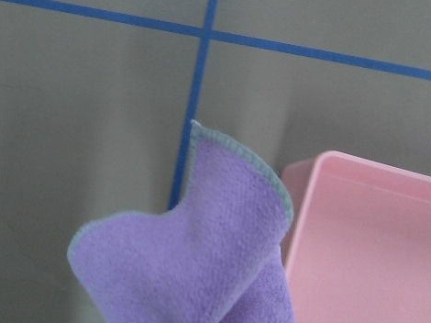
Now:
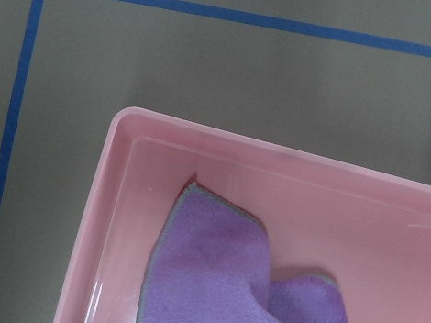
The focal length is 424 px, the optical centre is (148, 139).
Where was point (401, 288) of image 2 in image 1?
out of view
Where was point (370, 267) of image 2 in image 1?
out of view
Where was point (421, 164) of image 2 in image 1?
out of view
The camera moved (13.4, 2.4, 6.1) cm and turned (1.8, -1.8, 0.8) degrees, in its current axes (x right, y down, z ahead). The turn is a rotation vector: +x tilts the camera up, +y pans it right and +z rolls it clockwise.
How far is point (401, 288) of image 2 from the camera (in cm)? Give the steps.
Same point in image 1: out of view, so can't triangulate
Depth ≈ 35.3 cm
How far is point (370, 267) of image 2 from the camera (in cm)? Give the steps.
Same point in image 1: out of view, so can't triangulate
Depth ≈ 35.4 cm
